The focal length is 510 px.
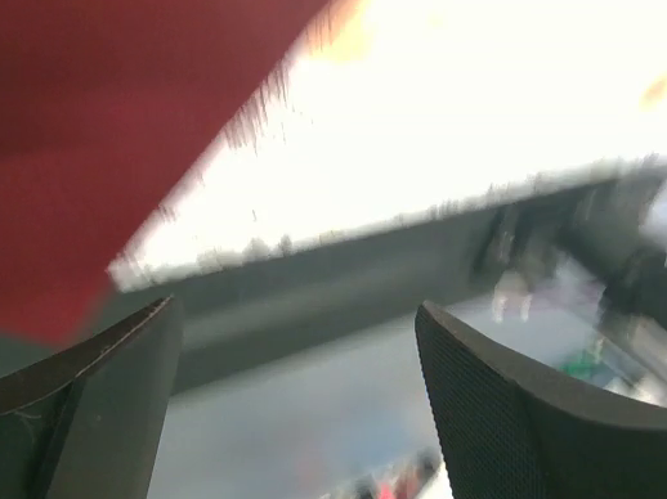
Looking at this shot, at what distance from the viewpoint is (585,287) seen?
0.40 meters

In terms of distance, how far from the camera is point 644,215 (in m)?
0.46

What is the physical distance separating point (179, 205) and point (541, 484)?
0.612ft

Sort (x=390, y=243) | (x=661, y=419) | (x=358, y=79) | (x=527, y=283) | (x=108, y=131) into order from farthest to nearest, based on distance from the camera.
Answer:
(x=527, y=283), (x=390, y=243), (x=358, y=79), (x=108, y=131), (x=661, y=419)

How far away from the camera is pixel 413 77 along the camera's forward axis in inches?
9.46

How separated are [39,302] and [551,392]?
215mm

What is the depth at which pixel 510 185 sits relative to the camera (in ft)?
1.12

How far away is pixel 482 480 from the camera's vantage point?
9.6 cm

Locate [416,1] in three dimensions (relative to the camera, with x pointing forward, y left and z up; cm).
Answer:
(21.4, -3.5, 10.4)

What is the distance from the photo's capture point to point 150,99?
0.593 feet

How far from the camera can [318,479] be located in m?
0.54

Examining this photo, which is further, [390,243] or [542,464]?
[390,243]

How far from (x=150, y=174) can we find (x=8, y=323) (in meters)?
0.10

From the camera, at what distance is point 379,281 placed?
13.48 inches

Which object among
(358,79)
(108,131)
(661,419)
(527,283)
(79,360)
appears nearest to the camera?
(661,419)

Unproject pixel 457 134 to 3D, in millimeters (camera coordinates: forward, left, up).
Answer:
(282, -68, 63)

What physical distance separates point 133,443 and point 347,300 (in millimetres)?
238

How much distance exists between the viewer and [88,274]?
22.0cm

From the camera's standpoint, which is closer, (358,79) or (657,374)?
(358,79)

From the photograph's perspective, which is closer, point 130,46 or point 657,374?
point 130,46

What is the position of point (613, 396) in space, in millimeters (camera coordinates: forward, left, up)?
(82, -44, -23)

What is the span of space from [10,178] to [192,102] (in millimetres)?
72

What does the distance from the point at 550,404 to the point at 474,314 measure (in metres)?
0.38
